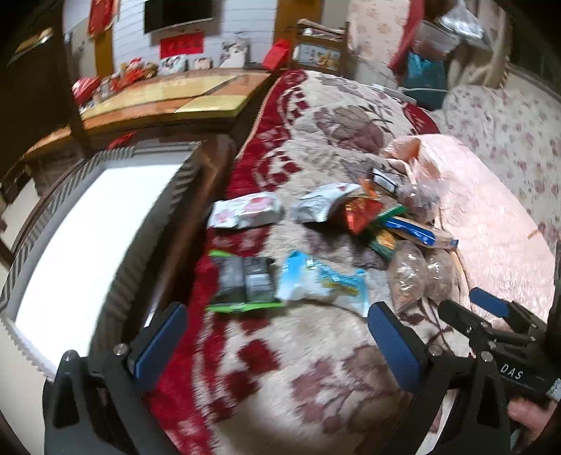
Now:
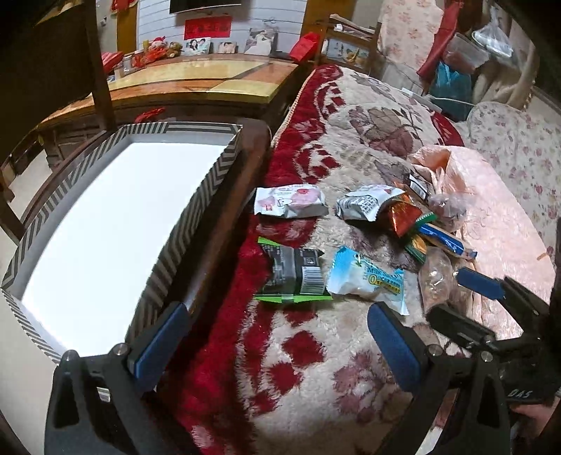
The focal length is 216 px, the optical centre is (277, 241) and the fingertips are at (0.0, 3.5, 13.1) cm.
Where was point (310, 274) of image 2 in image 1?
[257, 281]
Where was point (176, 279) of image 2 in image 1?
[138, 295]
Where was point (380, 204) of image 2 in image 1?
[331, 203]
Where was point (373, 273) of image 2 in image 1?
[325, 276]
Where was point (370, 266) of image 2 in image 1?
[322, 269]
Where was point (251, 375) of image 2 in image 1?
[208, 383]
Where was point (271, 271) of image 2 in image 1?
[218, 282]
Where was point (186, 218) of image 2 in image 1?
[141, 238]
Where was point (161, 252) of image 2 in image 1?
[117, 272]
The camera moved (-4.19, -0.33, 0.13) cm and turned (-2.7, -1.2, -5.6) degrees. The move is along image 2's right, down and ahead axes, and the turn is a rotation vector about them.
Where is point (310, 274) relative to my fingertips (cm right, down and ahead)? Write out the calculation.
Match in image 1: (257, 281)
Lens distortion: small
With the camera's turn undone = (257, 281) rotated by (2.7, 1.2, 5.6) degrees = (258, 269)
Shift in x = 258 − 310 = -52 px
Pixels from centre = 258 − 277 = -19 px
Depth = (focal length × move right − pixels from centre × move ahead) ÷ shift = (216 × (-4.19) − (-19) × 0.13) ÷ (-52) = (-905.04 − (-2.47)) ÷ (-52) = -902.57 ÷ (-52) = 17.4 cm
Right of the camera = (x − centre x) × depth ÷ focal length = (310 − 277) × 17.4 ÷ 216 = 2.7 cm
Down from the camera = (y − centre y) × depth ÷ focal length = (274 − 241) × 17.4 ÷ 216 = 2.7 cm
From the fingertips = (right, down, depth) − fingertips = (2.7, 2.7, 17.4) − (0.0, 3.5, 13.1) = (2.7, -0.8, 4.3) cm
Would the fingertips close on that exact spot? no
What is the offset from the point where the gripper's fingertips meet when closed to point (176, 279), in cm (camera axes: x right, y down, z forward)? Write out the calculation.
Match in image 1: (138, 295)
Lens distortion: too large to triangulate
Depth by eye ≈ 16.2 cm
Right of the camera ≈ -8.3 cm
Down from the camera ≈ 3.2 cm
From the fingertips = (right, down, depth) − fingertips = (-8.3, 3.2, 16.2) − (0.0, 3.5, 13.1) = (-8.3, -0.3, 3.1) cm
Would the fingertips close on that exact spot? no
